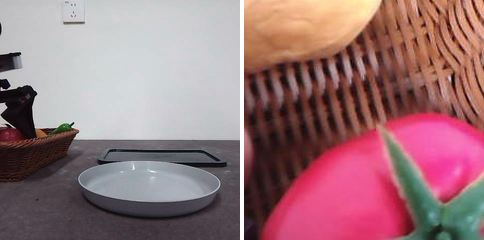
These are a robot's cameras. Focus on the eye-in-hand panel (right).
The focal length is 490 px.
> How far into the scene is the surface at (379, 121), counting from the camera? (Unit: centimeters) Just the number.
18.7
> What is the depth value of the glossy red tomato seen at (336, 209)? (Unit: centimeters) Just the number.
10.7
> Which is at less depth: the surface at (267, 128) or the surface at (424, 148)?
surface at (424, 148)
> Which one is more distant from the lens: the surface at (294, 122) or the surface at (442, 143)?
surface at (294, 122)
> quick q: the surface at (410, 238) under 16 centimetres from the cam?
Yes.
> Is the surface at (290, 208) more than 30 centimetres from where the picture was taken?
No.
